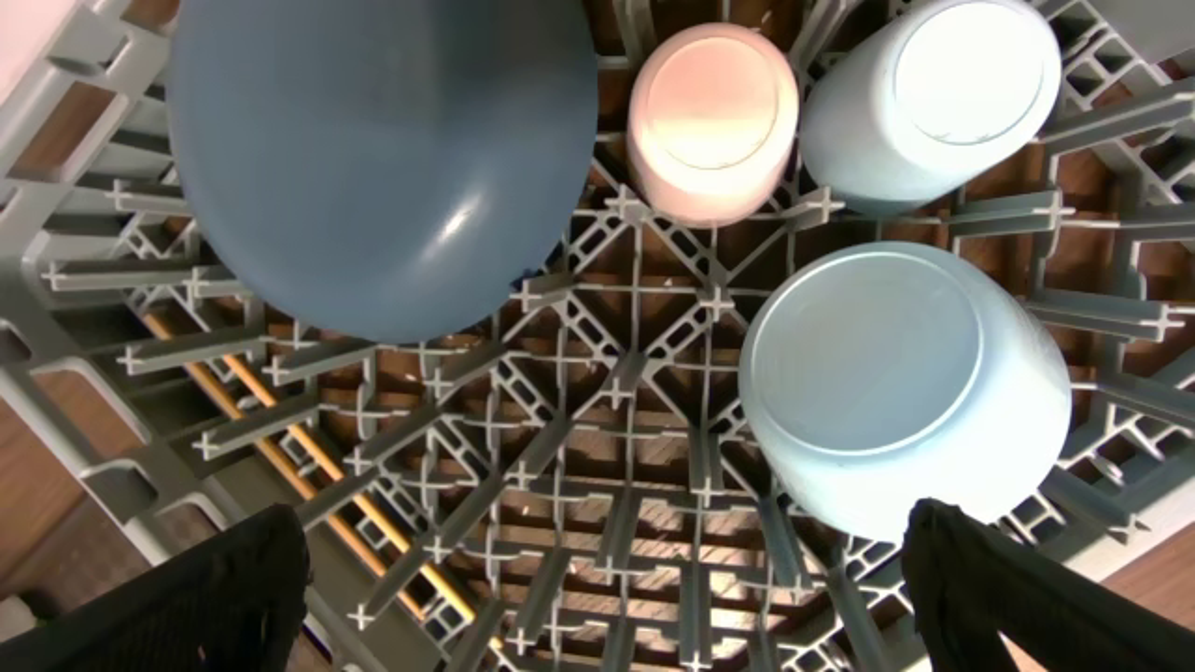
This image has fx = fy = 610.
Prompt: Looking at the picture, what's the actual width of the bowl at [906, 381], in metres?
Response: 0.102 m

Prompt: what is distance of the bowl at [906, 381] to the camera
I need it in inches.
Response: 8.0 in

